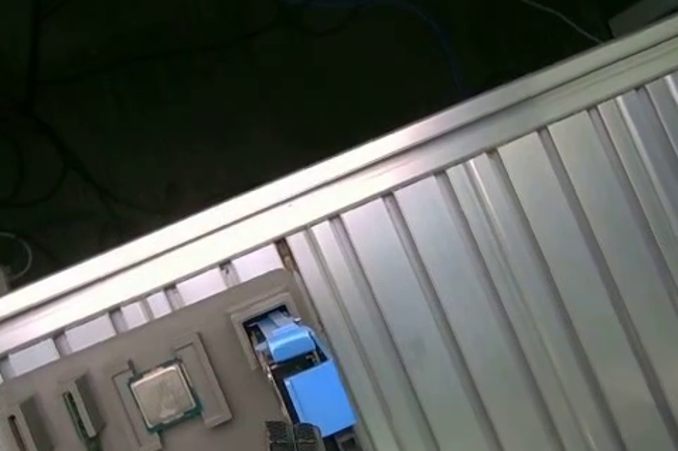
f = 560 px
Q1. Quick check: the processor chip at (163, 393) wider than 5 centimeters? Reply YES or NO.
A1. NO.

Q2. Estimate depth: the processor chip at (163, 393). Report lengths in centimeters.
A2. 34.8 centimeters.

